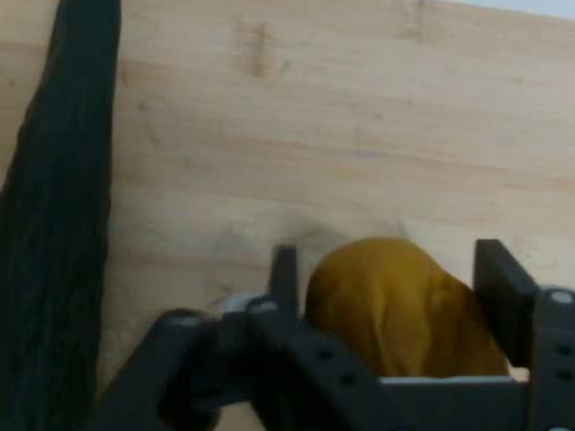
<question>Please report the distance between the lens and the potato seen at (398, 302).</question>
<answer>~17.1 centimeters.</answer>
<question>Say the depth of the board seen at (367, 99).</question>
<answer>~26.2 centimeters.</answer>
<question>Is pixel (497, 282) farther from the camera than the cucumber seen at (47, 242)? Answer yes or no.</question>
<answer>No.</answer>
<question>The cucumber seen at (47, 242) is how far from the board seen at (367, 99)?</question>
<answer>~13.2 centimeters.</answer>
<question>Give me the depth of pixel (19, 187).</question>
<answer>~20.8 centimeters.</answer>
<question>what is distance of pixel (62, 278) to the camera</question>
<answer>~20.5 centimeters.</answer>
